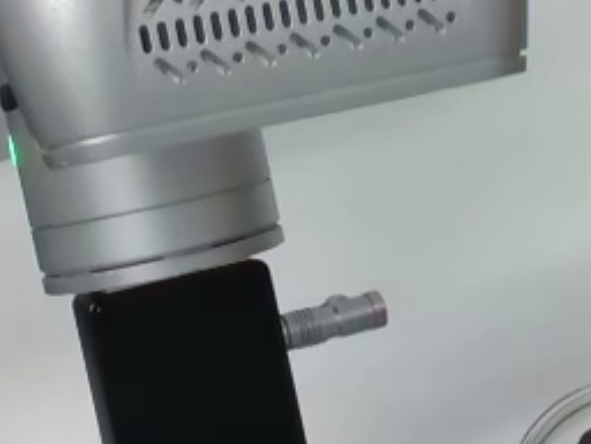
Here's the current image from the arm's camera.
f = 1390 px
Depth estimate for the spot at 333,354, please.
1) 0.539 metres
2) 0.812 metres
1
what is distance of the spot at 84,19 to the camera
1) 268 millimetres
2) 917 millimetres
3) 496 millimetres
1
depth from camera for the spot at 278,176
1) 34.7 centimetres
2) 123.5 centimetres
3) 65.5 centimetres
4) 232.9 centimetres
3
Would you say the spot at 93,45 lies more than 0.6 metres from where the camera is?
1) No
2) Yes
1
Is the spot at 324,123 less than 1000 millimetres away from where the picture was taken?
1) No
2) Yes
2
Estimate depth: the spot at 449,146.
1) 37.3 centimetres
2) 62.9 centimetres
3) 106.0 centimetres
2
